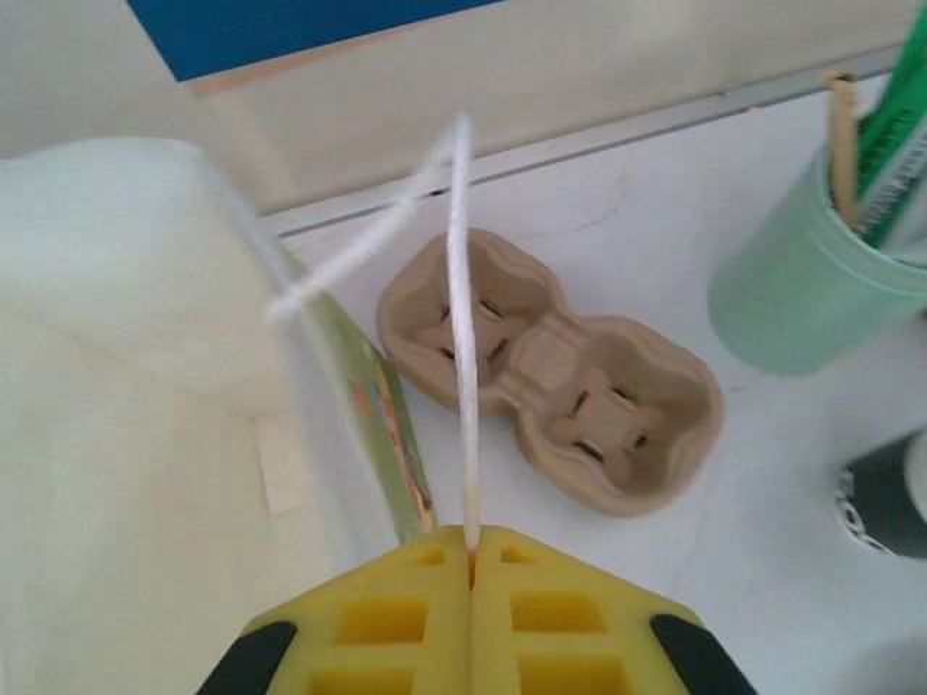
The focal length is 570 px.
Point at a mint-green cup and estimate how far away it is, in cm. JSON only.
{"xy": [806, 293], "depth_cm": 32.7}
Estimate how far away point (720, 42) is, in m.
0.48
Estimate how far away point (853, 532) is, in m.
0.36
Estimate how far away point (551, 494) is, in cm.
39.0
